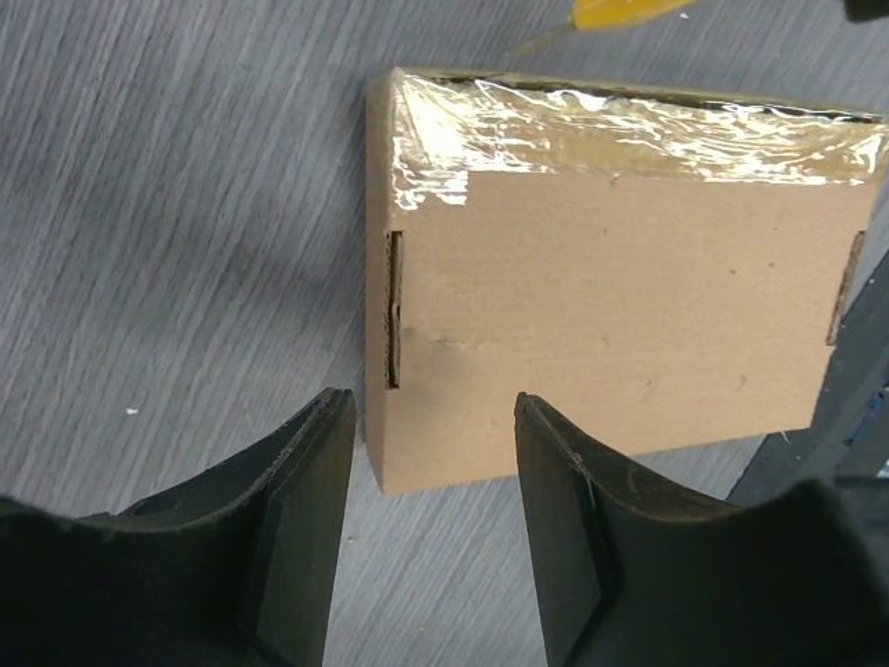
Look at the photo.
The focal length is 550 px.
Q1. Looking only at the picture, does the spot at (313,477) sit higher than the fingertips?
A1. No

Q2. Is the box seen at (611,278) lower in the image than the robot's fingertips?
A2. No

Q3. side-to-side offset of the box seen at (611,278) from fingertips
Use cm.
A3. Right 6.0 cm

